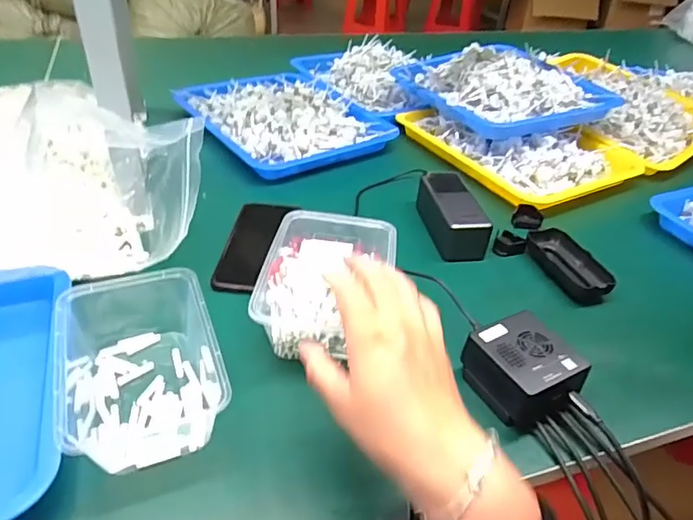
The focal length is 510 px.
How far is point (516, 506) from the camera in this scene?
0.919 feet

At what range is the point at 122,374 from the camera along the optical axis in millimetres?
438

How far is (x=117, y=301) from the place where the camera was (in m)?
0.554

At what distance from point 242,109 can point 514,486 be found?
2.186ft

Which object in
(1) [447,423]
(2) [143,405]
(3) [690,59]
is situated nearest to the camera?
(1) [447,423]

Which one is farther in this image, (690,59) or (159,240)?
(690,59)

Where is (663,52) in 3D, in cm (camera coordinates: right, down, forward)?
(90.4, -59.1, 146.8)

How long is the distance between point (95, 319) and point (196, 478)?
0.744 ft

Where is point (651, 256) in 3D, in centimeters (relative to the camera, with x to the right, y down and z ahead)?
(36.9, -0.4, 62.3)

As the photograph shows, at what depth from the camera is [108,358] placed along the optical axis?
44.7 cm

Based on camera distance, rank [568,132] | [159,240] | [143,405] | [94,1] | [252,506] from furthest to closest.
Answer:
[568,132] > [159,240] > [94,1] > [143,405] > [252,506]

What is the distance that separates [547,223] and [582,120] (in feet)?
0.698

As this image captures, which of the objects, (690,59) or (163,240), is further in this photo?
(690,59)

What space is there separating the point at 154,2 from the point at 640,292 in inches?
76.60

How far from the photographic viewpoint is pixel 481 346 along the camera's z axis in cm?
43.4

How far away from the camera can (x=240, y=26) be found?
2009 millimetres

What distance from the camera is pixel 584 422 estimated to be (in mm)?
419

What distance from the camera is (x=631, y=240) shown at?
0.641 metres

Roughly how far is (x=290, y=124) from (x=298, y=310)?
0.410 metres

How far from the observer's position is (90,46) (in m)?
0.499

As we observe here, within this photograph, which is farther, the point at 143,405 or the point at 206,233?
the point at 206,233

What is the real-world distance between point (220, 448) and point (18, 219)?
0.371 meters

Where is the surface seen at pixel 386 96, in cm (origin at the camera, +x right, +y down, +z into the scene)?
(7.3, -29.8, 93.9)
